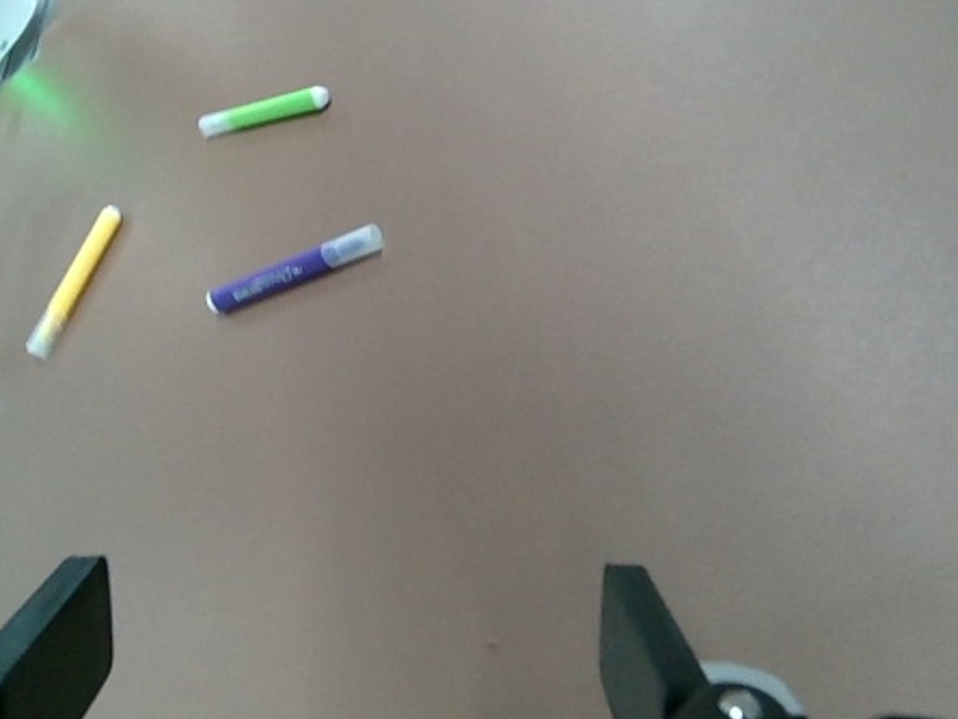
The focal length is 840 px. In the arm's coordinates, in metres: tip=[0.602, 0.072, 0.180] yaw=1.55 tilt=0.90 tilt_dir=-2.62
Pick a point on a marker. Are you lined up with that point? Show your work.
Marker: at (359, 242)
Where the gripper would land if lowered vertically: (674, 698)
Offset right in the image ~ -0.139 m
Offset up in the image ~ 0.256 m
Image right, in the arm's axes = (cos(yaw), sin(yaw)) = (cos(1.55), sin(1.55)) = (0.021, 1.000)
Image up, in the arm's axes = (-sin(yaw), cos(yaw)) = (-1.000, 0.021)
Move = offset right * image right + offset up * image up = -0.139 * (0.021, 1.000) + 0.256 * (-1.000, 0.021) = (-0.259, -0.134) m
Goal = tip + move = (0.602, 0.072) + (-0.259, -0.134) = (0.343, -0.062) m
Length of the move = sqrt((-0.259)**2 + (-0.134)**2) = 0.292 m
Lined up (within 0.02 m)? 0.292 >= 0.02, so no
